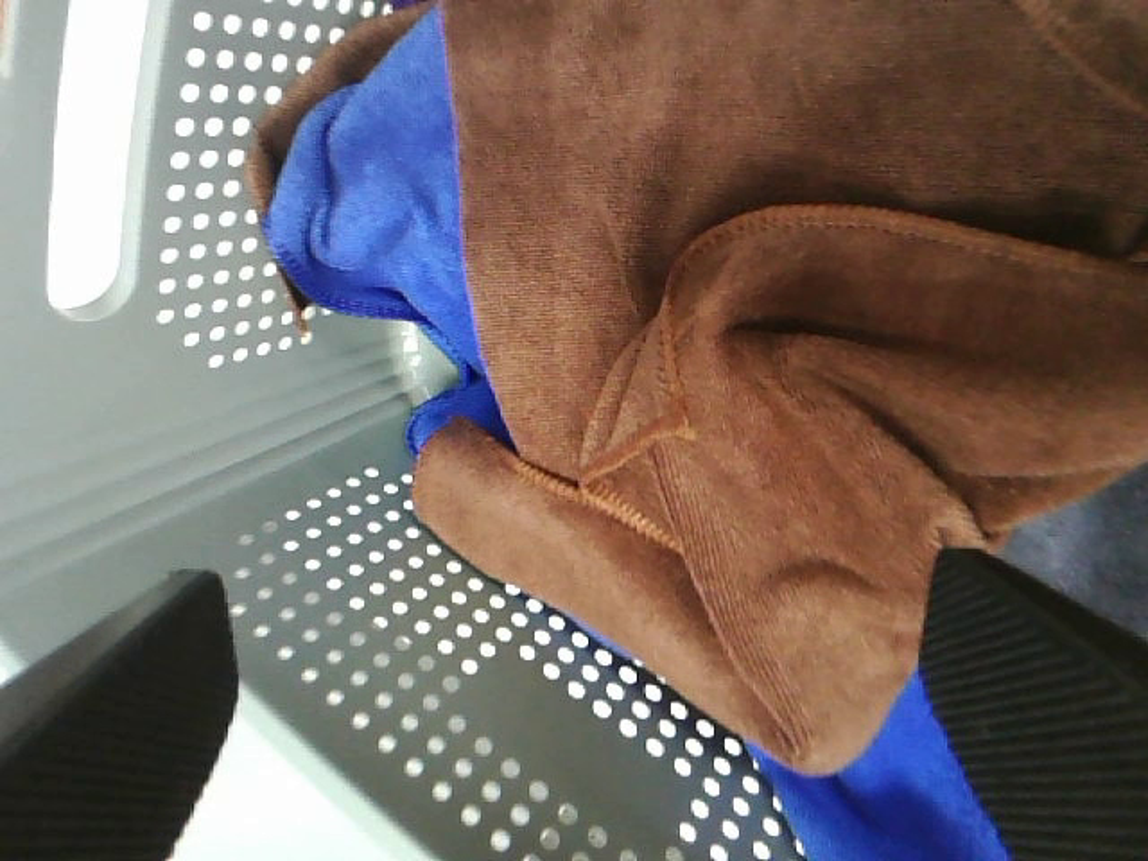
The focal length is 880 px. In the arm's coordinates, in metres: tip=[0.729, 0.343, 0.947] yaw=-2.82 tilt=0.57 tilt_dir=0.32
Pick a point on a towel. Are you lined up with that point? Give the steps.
Towel: at (772, 359)
Spot straight below the gripper: (838, 370)
Offset right in the image ≈ -0.017 m
Offset up in the image ≈ -0.001 m
Image right, in the arm's axes = (cos(yaw), sin(yaw)) = (cos(-2.82), sin(-2.82)) = (-0.949, -0.316)
Image up, in the arm's axes = (-sin(yaw), cos(yaw)) = (0.316, -0.949)
Move = offset right * image right + offset up * image up = -0.017 * (-0.949, -0.316) + (-0.001) * (0.316, -0.949) = (0.016, 0.006) m
New position = tip + move = (0.729, 0.343) + (0.016, 0.006) = (0.745, 0.349) m
Distance to move = sqrt(0.016^2 + 0.006^2) = 0.017 m
Lined up (within 0.02 m)? 0.017 < 0.02, so yes
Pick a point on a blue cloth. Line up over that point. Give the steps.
Blue cloth: at (361, 200)
Spot straight below the gripper: (838, 370)
Offset right in the image ≈ -0.160 m
Offset up in the image ≈ 0.027 m
Image right, in the arm's axes = (cos(yaw), sin(yaw)) = (cos(-2.82), sin(-2.82)) = (-0.949, -0.316)
Image up, in the arm's axes = (-sin(yaw), cos(yaw)) = (0.316, -0.949)
Move = offset right * image right + offset up * image up = -0.160 * (-0.949, -0.316) + 0.027 * (0.316, -0.949) = (0.160, 0.025) m
New position = tip + move = (0.729, 0.343) + (0.160, 0.025) = (0.889, 0.368) m
Distance to move = sqrt(0.160^2 + 0.025^2) = 0.162 m
Lined up before moving (within 0.02 m)? 0.162 >= 0.02, so no
